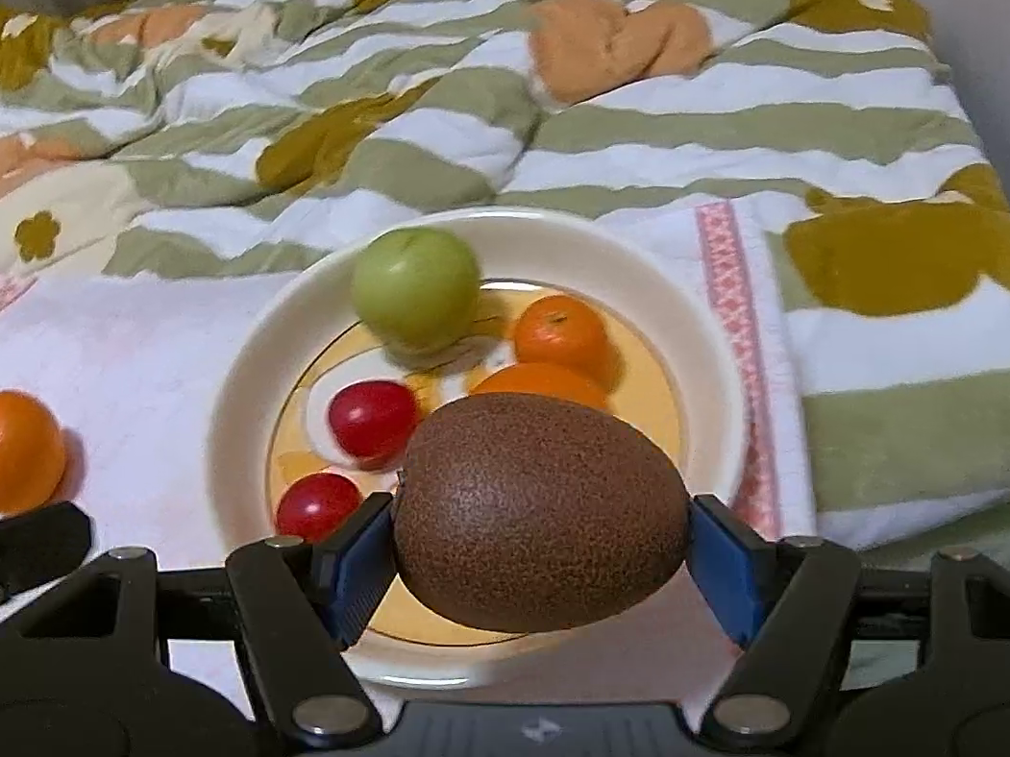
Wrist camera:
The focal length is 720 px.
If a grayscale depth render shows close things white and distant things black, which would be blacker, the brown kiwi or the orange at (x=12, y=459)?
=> The orange.
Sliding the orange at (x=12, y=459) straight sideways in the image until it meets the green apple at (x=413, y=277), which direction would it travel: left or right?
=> Right.
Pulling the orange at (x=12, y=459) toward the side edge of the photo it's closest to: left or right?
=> Left.
